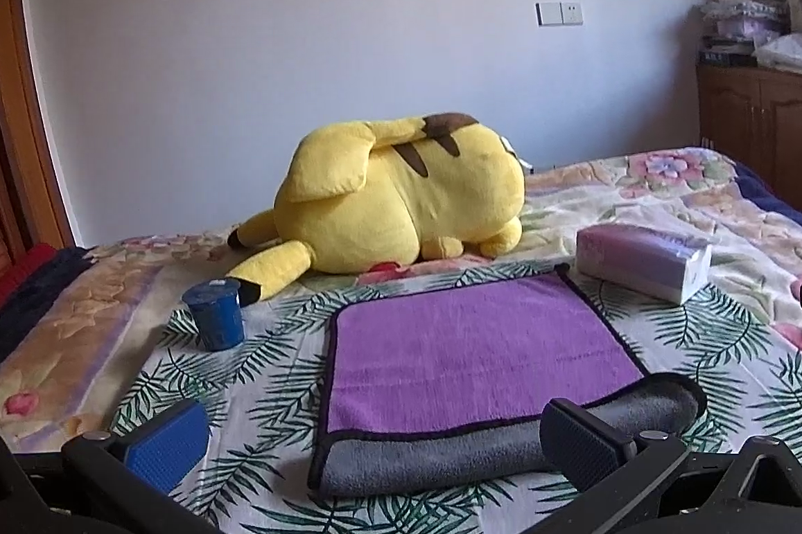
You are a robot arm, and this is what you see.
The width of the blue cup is 2.2 in.
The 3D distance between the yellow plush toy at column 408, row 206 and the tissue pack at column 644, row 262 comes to 13.6 in.
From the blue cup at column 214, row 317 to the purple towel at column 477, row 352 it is 10.9 in.
